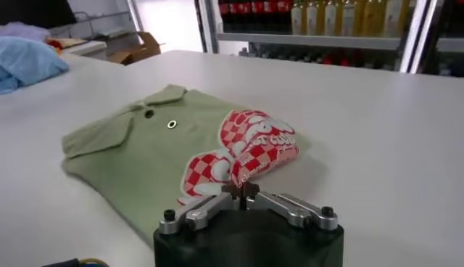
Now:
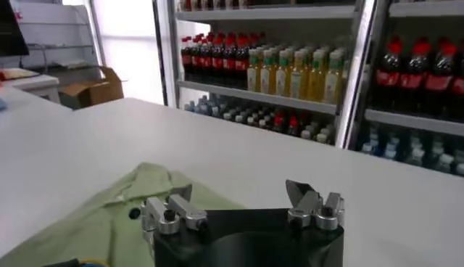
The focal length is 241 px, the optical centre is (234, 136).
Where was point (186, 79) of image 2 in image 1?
[225, 31]
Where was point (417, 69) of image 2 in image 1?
out of view
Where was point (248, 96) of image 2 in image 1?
[293, 40]
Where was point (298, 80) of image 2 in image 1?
[351, 13]
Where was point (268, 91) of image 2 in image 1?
[316, 31]
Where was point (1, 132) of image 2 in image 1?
[70, 88]
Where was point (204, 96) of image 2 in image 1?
[244, 49]
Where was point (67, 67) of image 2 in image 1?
[109, 36]
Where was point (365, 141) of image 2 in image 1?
hidden
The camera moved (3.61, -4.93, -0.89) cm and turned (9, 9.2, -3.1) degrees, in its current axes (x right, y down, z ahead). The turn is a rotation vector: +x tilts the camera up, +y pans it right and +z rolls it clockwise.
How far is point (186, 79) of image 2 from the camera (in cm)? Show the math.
In image 1: (225, 31)
Lens distortion: small
Without the rotation = (225, 31) rotated by (-9, -9.2, 3.1) degrees = (192, 71)
Parallax in y = 71 − 79 = -8 px, too small to triangulate
Depth by eye ≈ 138.1 cm
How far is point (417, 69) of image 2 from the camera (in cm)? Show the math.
In image 1: out of view, so can't triangulate
Depth by eye ≈ 80.2 cm
